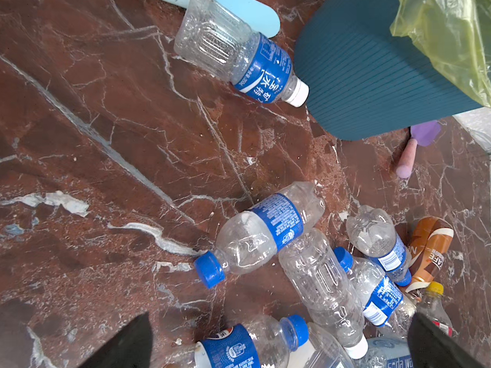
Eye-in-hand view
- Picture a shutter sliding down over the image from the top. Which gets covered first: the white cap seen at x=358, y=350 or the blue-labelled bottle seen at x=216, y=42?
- the blue-labelled bottle
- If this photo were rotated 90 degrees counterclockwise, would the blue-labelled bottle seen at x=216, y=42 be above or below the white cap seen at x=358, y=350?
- below
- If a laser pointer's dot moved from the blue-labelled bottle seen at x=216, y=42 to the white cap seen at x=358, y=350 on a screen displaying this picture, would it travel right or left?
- right
